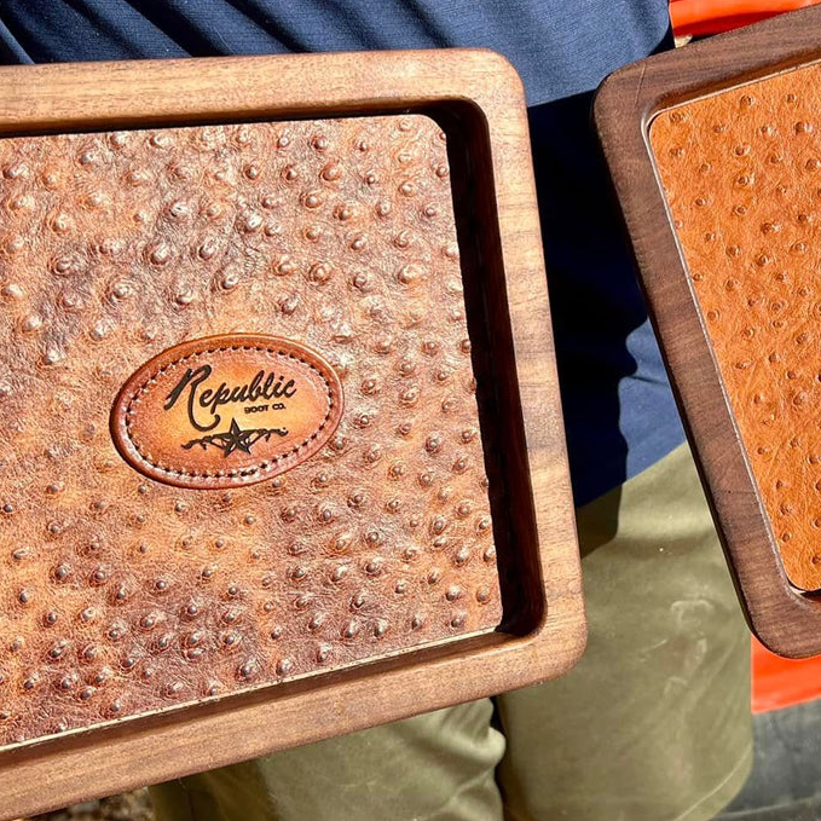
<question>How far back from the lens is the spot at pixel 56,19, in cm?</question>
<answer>66.8 cm</answer>
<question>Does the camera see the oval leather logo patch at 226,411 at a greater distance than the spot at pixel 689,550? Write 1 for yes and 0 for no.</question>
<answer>0</answer>
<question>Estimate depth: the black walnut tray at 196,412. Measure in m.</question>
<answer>0.635 m</answer>
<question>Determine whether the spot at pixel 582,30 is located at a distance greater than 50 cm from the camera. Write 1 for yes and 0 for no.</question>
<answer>1</answer>
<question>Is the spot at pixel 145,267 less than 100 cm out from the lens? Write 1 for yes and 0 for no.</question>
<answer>1</answer>
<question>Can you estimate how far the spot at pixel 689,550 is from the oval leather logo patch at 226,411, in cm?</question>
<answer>31.5 cm</answer>
